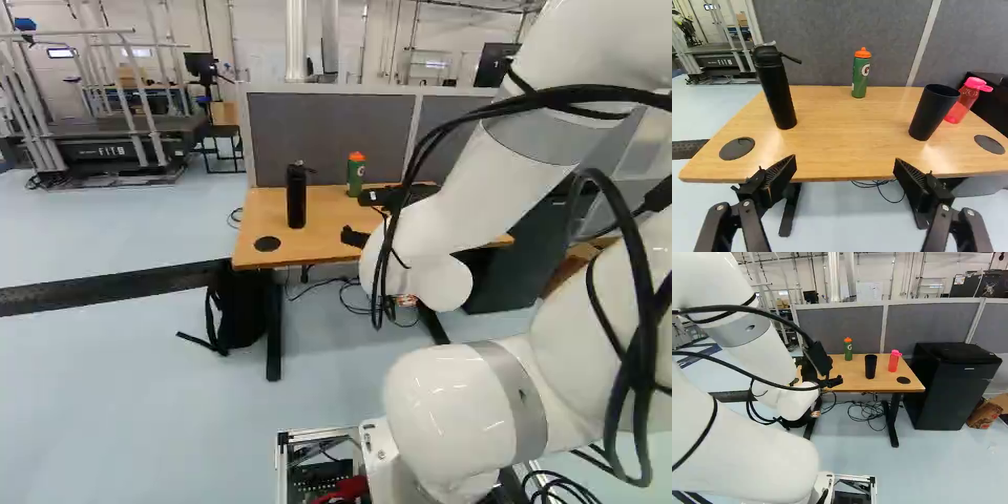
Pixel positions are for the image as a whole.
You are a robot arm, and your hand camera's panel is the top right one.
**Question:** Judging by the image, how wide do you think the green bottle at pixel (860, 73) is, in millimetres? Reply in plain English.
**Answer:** It measures about 73mm.

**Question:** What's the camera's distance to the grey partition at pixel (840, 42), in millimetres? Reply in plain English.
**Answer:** It's about 649mm away.

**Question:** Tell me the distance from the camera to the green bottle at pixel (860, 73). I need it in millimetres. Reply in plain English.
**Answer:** It's about 573mm away.

